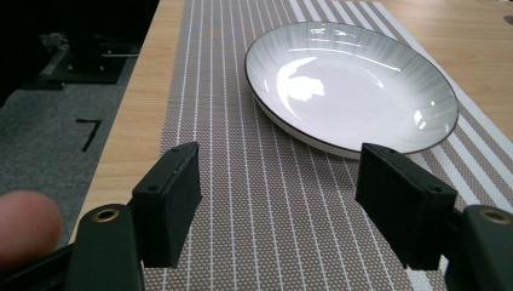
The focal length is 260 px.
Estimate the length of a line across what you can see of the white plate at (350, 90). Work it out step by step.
Actual span ≈ 17.2 cm
Opposite edges: (245, 61), (456, 122)
Span in pixels = √((456 - 245)² + (122 - 61)²) = 220 px
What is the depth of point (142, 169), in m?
0.185
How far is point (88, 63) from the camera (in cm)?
123.6
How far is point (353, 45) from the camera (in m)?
0.282
